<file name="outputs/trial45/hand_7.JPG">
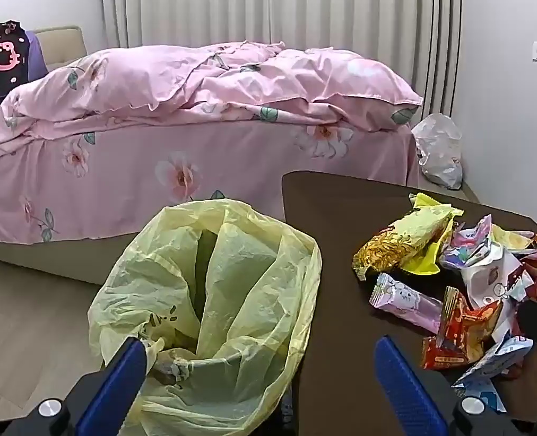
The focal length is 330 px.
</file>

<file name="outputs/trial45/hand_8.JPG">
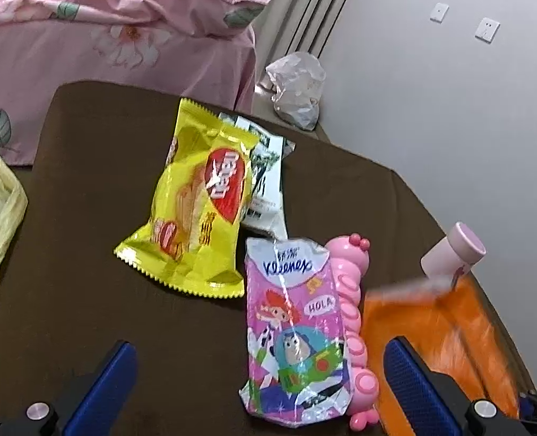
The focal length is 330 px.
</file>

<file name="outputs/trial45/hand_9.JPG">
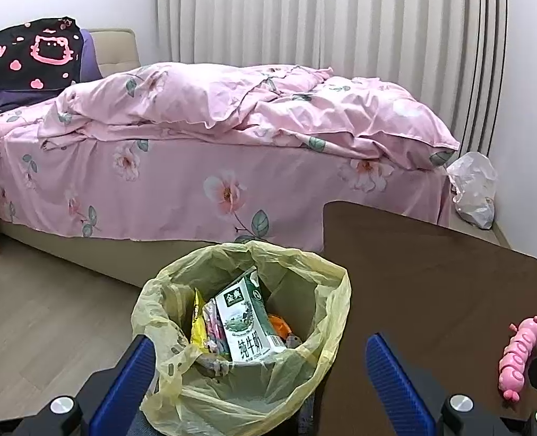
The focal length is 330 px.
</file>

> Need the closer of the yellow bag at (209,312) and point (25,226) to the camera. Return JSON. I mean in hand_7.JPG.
{"result": "yellow bag at (209,312)"}
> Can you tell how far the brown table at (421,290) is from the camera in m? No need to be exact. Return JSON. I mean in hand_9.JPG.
{"result_m": 0.38}
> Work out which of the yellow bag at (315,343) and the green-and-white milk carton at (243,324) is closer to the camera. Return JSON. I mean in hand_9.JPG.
{"result": "yellow bag"}
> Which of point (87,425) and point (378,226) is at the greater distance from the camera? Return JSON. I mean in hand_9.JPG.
{"result": "point (378,226)"}
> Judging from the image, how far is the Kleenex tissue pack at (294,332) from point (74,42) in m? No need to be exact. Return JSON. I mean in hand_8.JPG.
{"result_m": 0.47}
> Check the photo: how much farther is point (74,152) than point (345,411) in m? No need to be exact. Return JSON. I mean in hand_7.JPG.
{"result_m": 0.52}
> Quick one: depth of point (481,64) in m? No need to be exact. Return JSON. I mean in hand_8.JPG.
{"result_m": 0.82}
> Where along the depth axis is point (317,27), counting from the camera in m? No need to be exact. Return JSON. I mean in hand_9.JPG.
{"result_m": 2.09}
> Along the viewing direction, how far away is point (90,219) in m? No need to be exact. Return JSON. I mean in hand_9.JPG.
{"result_m": 0.96}
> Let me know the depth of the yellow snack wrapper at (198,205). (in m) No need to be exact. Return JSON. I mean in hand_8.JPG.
{"result_m": 0.21}
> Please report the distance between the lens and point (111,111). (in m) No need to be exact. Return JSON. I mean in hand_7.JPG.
{"result_m": 0.63}
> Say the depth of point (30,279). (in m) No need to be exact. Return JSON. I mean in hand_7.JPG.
{"result_m": 1.04}
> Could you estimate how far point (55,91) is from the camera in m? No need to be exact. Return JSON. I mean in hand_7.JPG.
{"result_m": 0.66}
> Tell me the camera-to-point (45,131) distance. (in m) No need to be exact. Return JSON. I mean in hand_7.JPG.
{"result_m": 0.71}
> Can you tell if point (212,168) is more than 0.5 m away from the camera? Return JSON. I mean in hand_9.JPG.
{"result": true}
